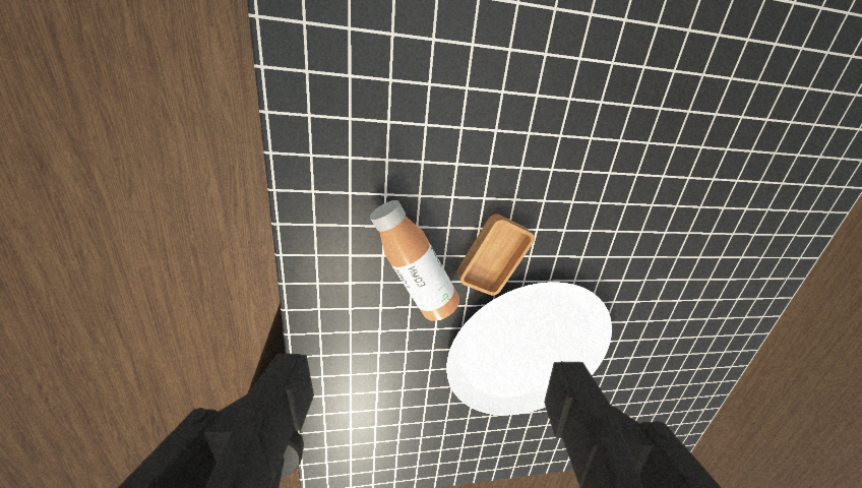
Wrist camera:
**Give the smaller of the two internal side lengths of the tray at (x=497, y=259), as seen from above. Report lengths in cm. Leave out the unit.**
4.4

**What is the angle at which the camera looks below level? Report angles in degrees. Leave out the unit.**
62

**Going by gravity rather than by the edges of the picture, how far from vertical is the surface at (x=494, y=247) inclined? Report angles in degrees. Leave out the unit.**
90

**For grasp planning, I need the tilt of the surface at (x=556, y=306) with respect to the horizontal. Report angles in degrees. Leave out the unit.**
0

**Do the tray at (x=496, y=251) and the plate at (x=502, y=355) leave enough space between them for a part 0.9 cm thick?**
no

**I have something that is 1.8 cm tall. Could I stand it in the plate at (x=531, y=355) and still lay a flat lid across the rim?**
no

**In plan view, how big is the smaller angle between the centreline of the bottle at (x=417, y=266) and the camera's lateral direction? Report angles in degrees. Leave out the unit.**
65

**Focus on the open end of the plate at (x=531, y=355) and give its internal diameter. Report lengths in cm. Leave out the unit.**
21.6

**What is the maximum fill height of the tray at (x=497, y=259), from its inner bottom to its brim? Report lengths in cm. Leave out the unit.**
1.3

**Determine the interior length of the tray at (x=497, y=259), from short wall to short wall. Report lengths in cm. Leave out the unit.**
7.4

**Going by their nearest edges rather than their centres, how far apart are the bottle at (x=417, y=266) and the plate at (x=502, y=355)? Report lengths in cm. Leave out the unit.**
3.6

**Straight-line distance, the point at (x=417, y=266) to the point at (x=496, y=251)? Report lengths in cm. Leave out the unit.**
10.0

